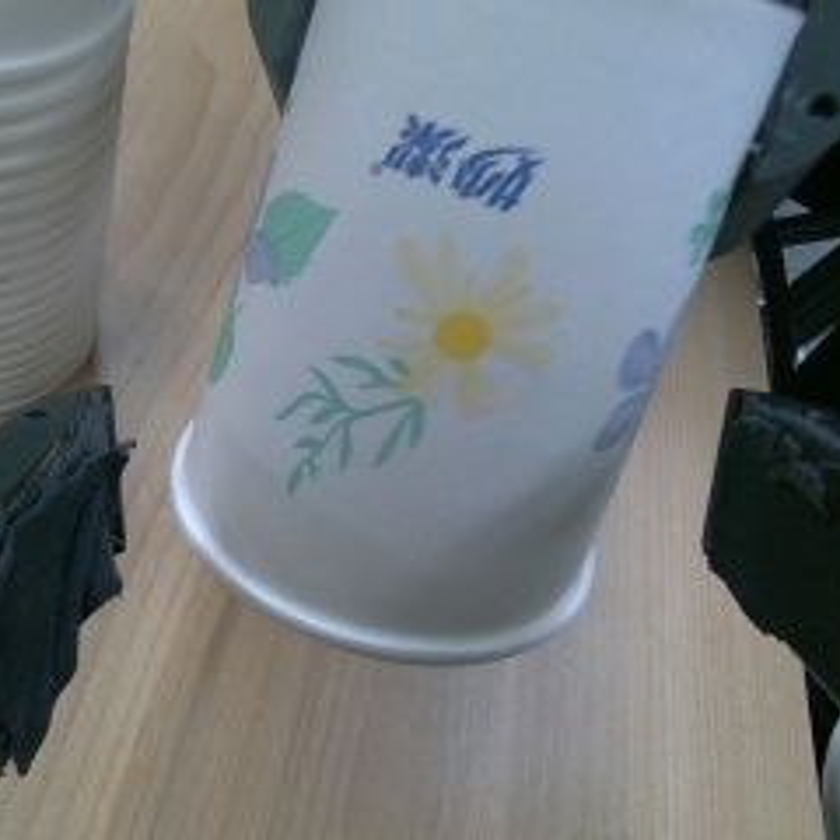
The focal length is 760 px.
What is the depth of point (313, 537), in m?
0.093
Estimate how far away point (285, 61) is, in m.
0.101
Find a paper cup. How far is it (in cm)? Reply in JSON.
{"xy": [516, 134], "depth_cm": 7.4}
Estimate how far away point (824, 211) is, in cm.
136.1
